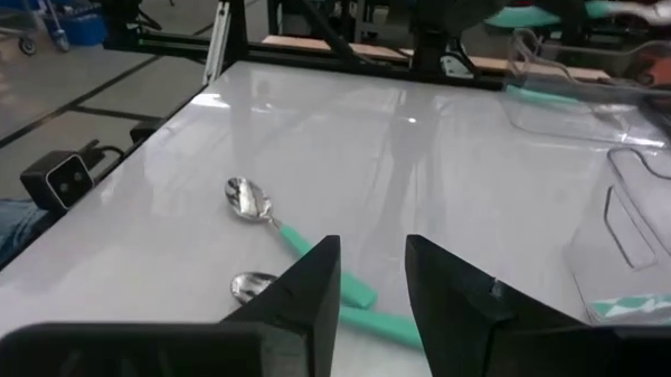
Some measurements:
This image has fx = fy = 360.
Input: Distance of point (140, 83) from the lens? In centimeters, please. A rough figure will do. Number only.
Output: 267
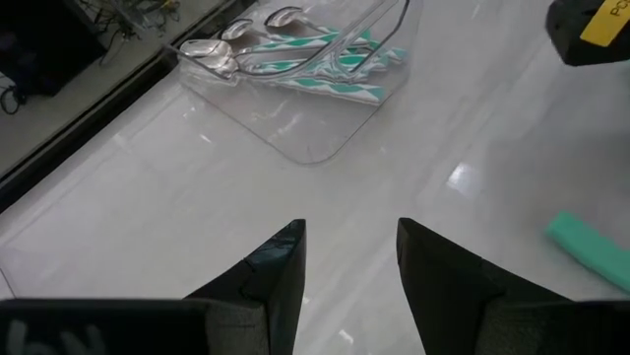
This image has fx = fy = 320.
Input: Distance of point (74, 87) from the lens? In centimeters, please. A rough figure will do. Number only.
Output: 193
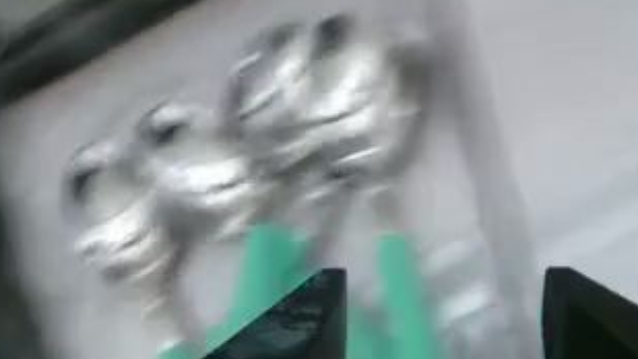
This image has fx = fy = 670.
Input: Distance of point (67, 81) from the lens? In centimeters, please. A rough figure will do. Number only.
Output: 30
